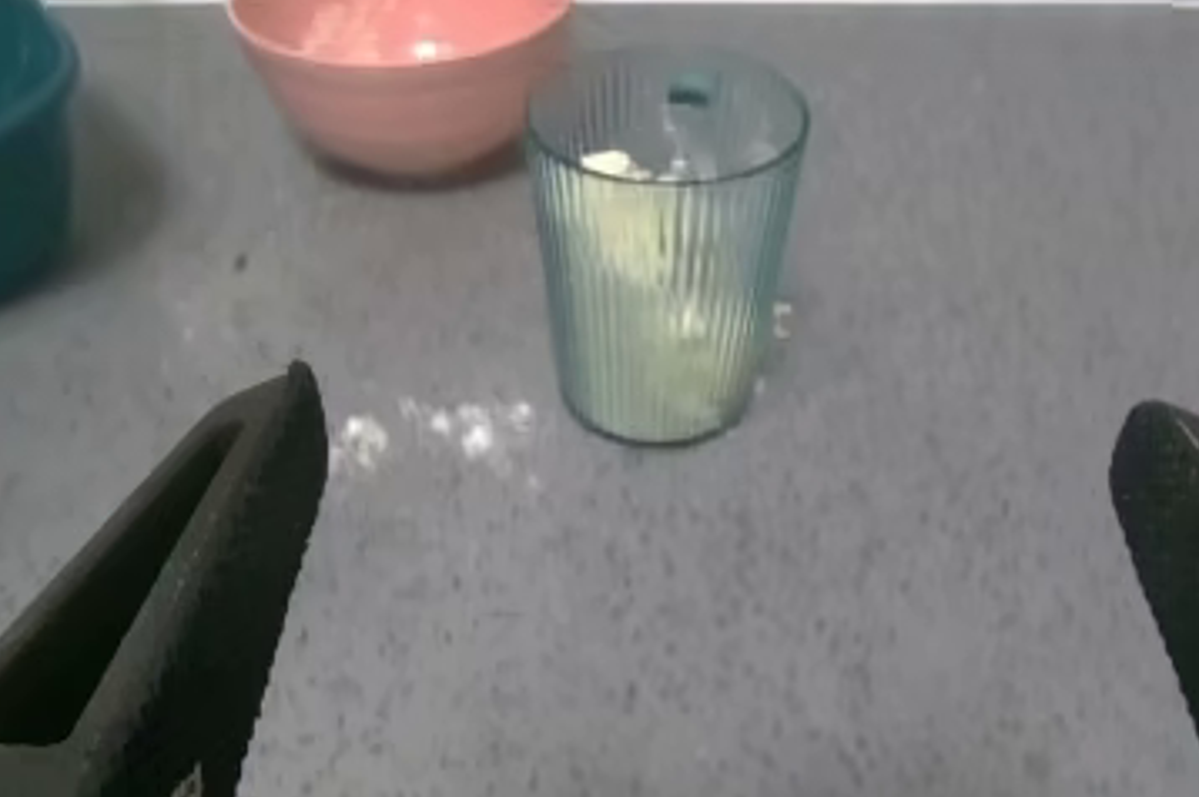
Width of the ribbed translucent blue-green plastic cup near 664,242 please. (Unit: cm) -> 7.5
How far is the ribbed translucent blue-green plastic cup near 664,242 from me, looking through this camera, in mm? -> 313
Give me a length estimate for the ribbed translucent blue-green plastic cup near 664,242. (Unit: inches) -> 5.2
